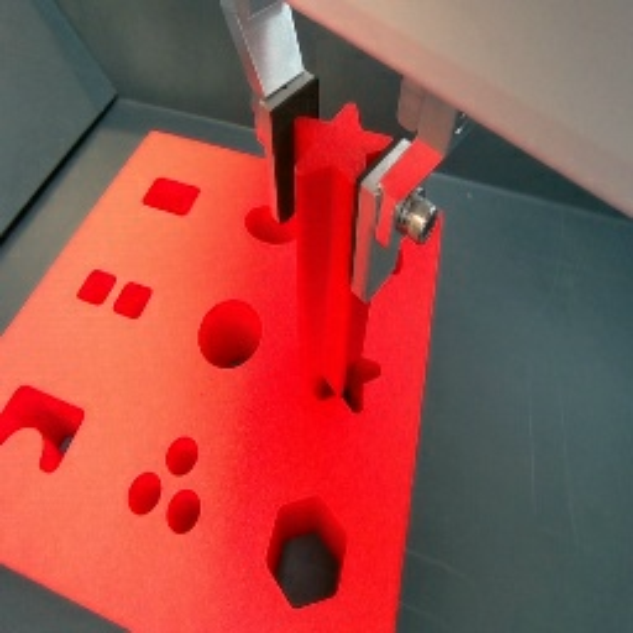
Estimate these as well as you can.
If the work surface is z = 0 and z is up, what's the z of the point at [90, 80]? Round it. 2 cm
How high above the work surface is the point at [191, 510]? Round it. 4 cm
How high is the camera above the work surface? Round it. 23 cm
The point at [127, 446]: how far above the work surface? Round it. 5 cm
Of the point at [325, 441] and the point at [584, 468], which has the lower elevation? The point at [584, 468]
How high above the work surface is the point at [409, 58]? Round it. 19 cm
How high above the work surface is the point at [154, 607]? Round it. 5 cm
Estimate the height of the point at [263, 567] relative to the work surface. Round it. 5 cm
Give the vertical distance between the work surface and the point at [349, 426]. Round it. 5 cm
